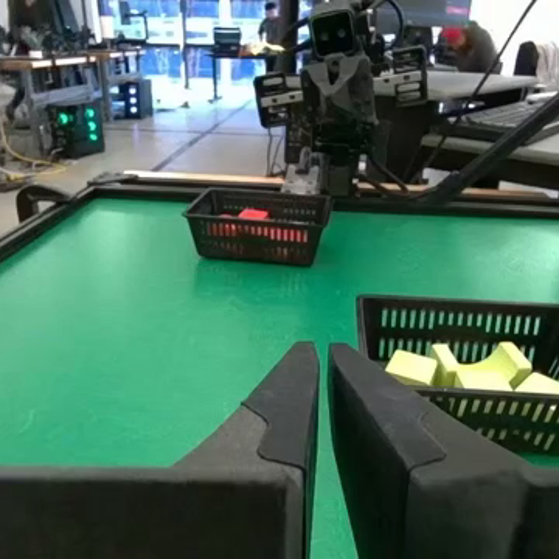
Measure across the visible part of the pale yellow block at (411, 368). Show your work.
Physical size ≈ 3.0 cm
Opposite edges: (389, 362), (433, 375)
Size in pixels = √((433 - 389)² + (375 - 362)²) = 46 px
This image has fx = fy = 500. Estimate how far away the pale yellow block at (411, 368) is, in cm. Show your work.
Depth = focal length × physical size / size in pixels = 500 × 3.0 / 46 = 32.6 cm
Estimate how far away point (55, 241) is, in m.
0.59
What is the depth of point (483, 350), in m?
0.37
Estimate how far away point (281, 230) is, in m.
0.53
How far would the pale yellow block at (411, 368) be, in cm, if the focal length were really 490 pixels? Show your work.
Depth = focal length × physical size / size in pixels = 490 × 3.0 / 46 = 32.0 cm
